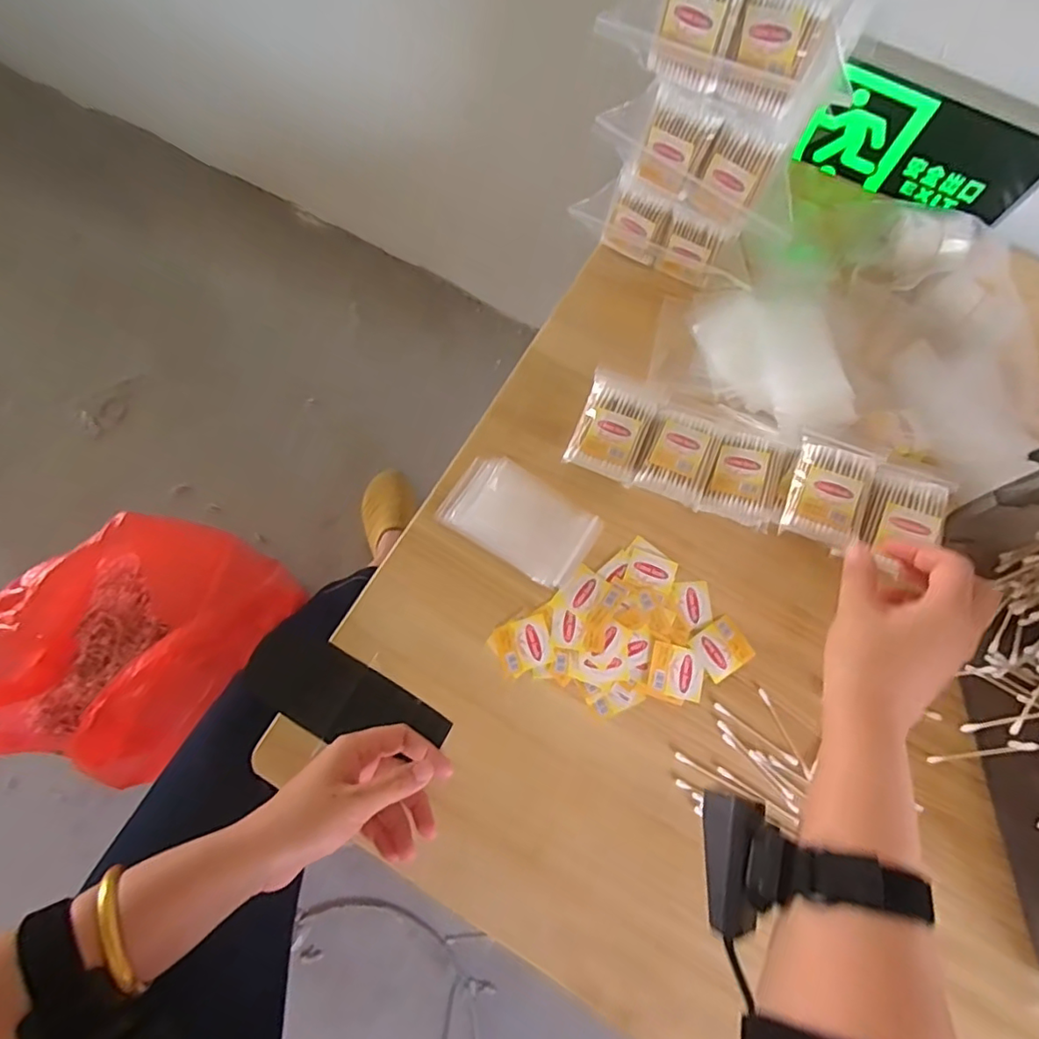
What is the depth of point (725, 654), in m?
0.456
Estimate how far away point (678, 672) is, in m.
0.447
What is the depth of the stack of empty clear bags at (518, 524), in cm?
48.2
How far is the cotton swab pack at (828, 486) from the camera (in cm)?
45.6
